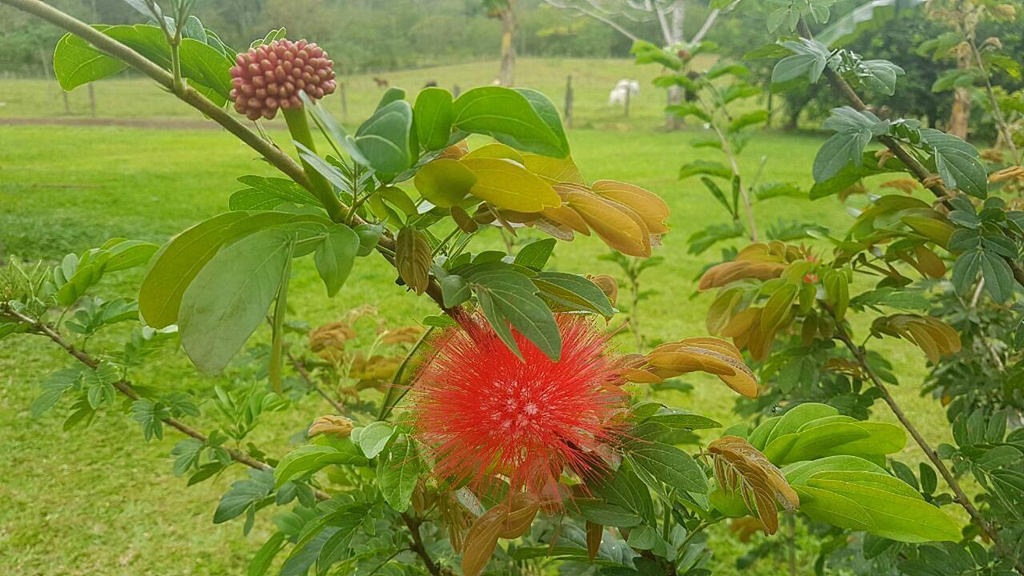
Which is closer: the red powder puff flower at (516, 405), the pink flower bud?
pink flower bud
What's the camera's distance to the green leaf at (196, 258) (millimetres)? Leave out the unit.
278
the point at (563, 419) vs the small green leaflet at (233, 296), which is further away
point at (563, 419)
In this picture, how far from the camera is the point at (424, 116) (millimetres)? Leave out the unit.
267
checking depth order, the point at (248, 303) or the point at (859, 476) nearer the camera?
point at (248, 303)
Estimate how far the red powder puff flower at (516, 405) lies from the small green leaflet at (233, 296) in the physical scene. Report lengths in millimetres. Leave out the unit.
117
